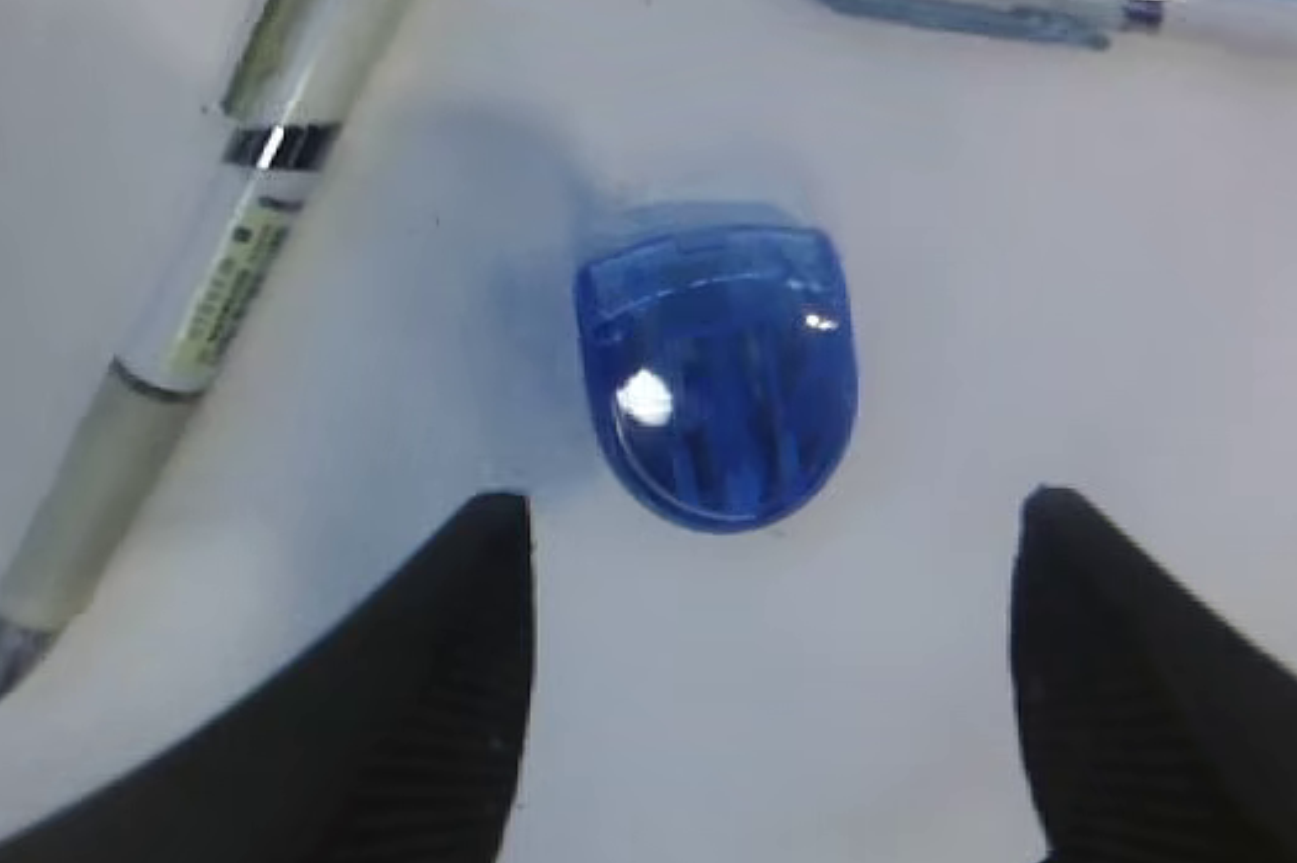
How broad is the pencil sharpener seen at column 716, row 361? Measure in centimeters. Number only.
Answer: 3.6
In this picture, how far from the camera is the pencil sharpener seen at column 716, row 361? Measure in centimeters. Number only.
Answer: 16.0
